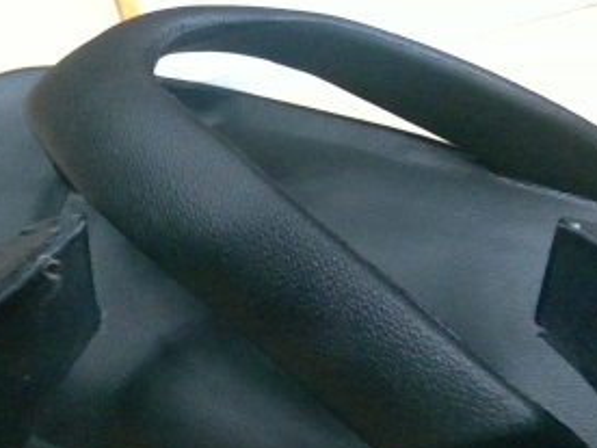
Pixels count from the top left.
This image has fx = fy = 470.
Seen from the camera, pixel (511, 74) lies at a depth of 0.185 meters.
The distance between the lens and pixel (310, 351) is 0.070 meters.
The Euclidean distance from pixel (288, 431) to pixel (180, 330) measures 0.036 meters.
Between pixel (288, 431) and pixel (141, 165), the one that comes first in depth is pixel (141, 165).
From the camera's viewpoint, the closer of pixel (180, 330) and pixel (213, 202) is pixel (213, 202).
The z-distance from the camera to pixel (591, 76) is 0.188 meters.
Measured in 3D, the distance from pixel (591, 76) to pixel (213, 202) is 0.180 meters.
